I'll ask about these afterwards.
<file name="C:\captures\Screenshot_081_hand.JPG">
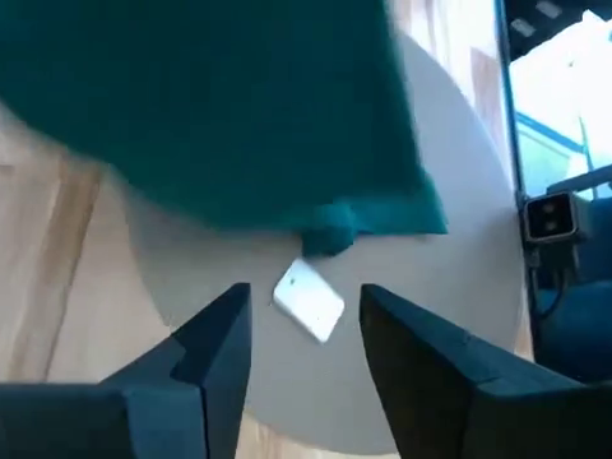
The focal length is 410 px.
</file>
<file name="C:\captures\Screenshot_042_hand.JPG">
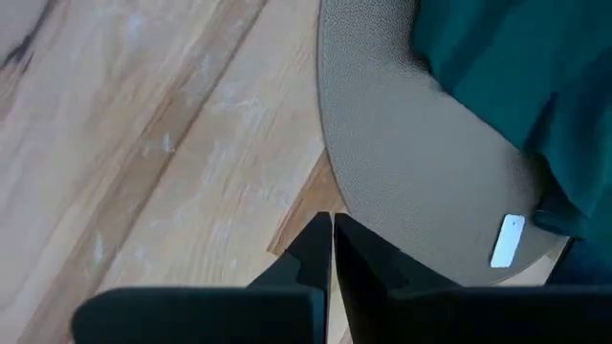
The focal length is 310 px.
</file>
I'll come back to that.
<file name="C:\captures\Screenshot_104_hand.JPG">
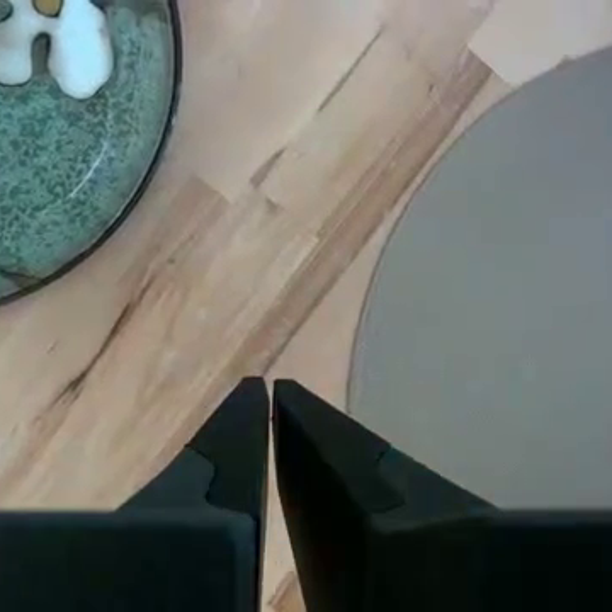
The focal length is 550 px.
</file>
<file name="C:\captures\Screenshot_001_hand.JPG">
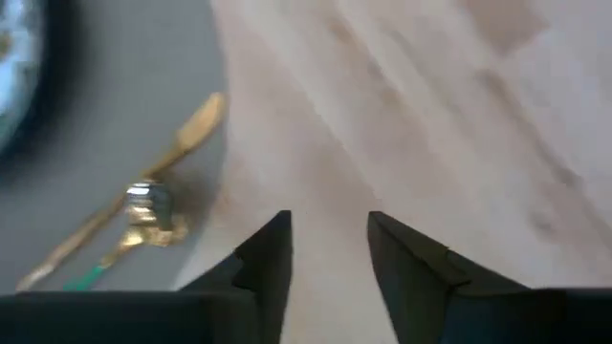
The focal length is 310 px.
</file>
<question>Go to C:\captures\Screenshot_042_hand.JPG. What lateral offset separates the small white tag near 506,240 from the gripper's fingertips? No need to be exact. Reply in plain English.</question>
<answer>175 mm to the right to line up with the small white tag near 506,240.</answer>
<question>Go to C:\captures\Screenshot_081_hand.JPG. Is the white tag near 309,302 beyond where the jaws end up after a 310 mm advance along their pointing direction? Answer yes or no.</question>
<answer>No</answer>
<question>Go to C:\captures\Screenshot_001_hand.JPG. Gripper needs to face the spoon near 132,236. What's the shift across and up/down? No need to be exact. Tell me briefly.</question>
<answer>Just 125 mm to the left and 56 mm down.</answer>
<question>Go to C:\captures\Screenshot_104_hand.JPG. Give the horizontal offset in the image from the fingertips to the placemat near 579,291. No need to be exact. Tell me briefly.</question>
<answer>Estimate: 174 mm to the right.</answer>
